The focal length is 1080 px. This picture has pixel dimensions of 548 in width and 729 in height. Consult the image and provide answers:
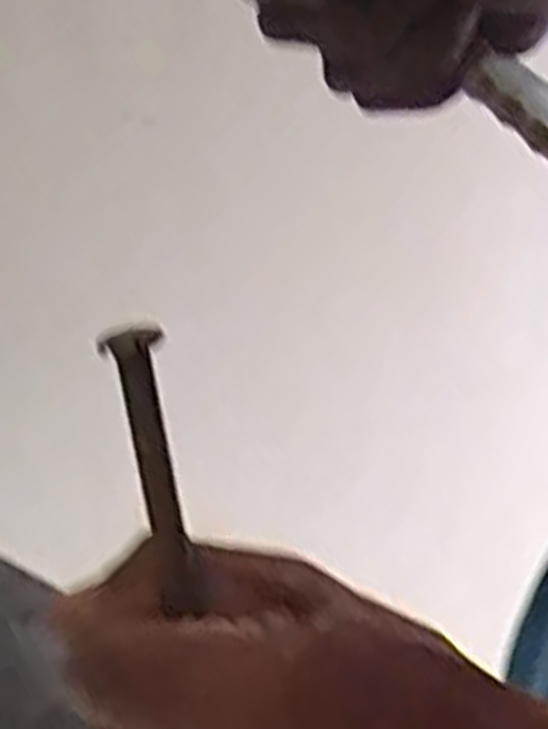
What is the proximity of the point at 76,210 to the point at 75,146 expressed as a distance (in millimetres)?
45

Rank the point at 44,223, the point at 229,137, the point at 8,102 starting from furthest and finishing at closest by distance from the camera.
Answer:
1. the point at 229,137
2. the point at 44,223
3. the point at 8,102

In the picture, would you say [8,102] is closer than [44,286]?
Yes

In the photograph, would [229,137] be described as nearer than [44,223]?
No

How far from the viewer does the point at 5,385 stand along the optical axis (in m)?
0.693

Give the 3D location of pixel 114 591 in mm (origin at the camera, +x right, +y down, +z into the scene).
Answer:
(-40, 57, 284)

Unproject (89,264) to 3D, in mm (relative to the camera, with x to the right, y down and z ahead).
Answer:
(-125, -68, 733)

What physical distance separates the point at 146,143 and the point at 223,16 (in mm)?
104

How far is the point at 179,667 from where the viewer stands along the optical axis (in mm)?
262

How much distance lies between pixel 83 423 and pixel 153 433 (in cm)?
45.6

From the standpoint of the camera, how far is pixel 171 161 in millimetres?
747

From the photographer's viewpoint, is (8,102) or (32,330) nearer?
(8,102)

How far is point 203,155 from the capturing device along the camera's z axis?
77.0 cm

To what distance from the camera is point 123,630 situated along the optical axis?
0.898 ft

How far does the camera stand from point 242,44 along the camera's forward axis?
0.748 m

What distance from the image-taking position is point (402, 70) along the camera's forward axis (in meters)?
0.327

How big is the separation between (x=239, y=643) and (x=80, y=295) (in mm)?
497

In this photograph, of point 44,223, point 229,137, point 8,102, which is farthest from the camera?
point 229,137

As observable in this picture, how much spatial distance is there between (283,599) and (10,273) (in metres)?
0.458

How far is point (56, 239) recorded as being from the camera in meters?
0.705

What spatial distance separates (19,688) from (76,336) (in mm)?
319

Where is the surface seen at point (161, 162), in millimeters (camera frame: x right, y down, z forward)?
(-79, -141, 744)

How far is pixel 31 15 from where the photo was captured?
607 millimetres
